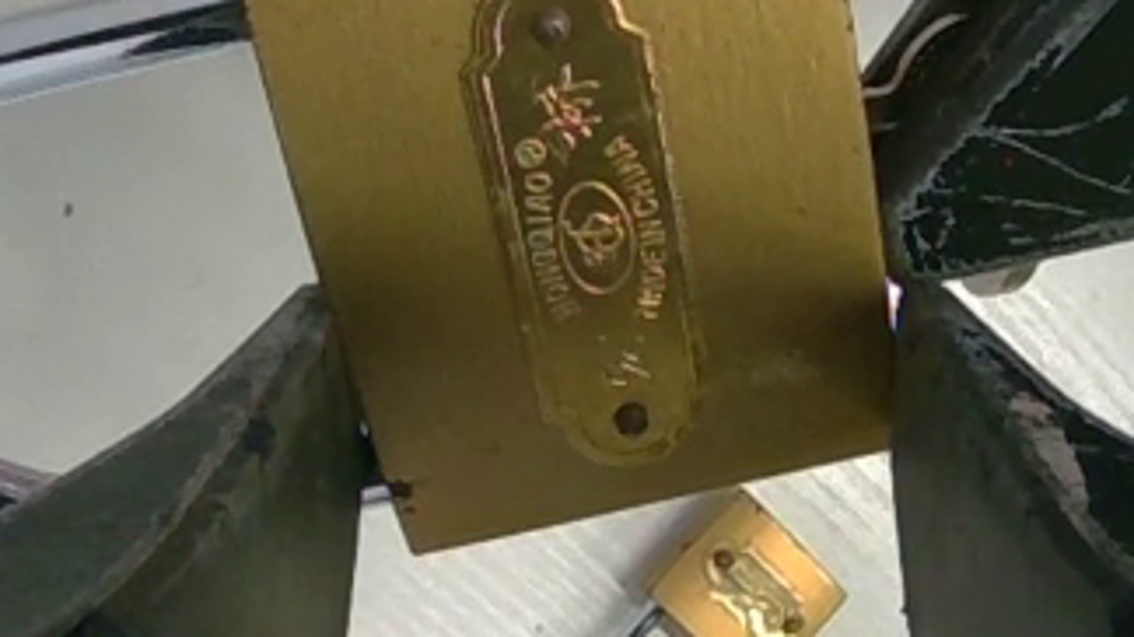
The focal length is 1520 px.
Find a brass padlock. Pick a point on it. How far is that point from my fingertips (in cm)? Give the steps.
Where the fingertips would meet: at (638, 313), depth ≈ 14.9 cm
Brass padlock: at (544, 5), depth ≈ 12.6 cm
Ahead = object depth - fingertip depth = 12.6 - 14.9 = -2.3 cm
Right of the fingertips ≈ -0.8 cm
Down from the fingertips ≈ -2.8 cm
Straight-line distance = sqrt(ahead^2 + right^2 + down^2) = sqrt((-2.3)^2 + (-0.8)^2 + (-2.8)^2) = 3.7 cm
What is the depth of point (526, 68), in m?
0.13
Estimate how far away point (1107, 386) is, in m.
0.31
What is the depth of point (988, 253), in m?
0.14
